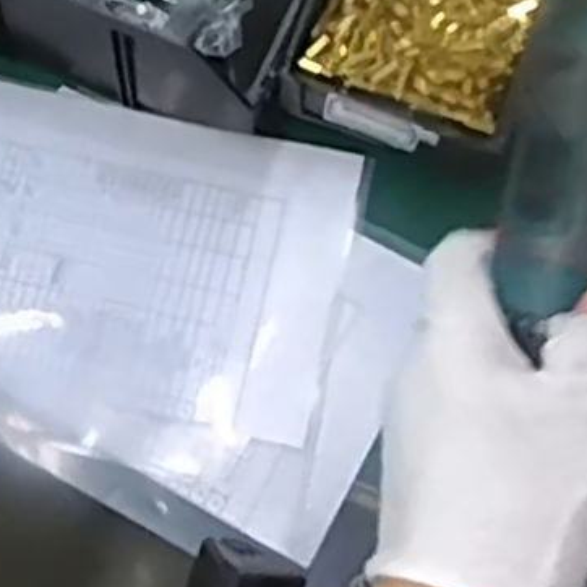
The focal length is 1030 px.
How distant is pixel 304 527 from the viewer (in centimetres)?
43.7

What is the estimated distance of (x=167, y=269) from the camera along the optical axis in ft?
1.536

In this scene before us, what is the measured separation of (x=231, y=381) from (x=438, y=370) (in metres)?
0.159

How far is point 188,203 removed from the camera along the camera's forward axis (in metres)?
0.477

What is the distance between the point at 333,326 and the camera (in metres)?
0.466

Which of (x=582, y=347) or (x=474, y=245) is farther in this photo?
(x=474, y=245)

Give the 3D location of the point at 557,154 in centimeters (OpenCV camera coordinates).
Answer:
(7.8, -4.1, 31.5)

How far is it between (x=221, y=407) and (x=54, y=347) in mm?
79

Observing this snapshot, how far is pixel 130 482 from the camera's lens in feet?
1.443

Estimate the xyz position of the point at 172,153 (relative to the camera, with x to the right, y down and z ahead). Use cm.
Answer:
(-5.7, -6.7, 48.7)

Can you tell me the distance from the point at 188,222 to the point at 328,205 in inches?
2.56

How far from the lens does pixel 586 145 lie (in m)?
0.310

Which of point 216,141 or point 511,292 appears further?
point 216,141

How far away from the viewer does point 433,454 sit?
1.000 ft

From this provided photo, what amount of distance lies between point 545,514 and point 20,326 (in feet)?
0.822

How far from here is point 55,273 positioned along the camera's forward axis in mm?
466

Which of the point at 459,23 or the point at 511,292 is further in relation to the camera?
the point at 459,23

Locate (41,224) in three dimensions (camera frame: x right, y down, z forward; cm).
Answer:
(-11.7, -3.2, 47.2)

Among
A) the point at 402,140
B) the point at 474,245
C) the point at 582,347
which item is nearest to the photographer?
the point at 582,347

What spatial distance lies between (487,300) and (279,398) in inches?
5.99

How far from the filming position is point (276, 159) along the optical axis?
49.0cm

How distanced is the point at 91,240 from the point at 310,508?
0.508ft

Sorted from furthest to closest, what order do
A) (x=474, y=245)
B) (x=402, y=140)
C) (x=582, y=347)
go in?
(x=402, y=140) → (x=474, y=245) → (x=582, y=347)
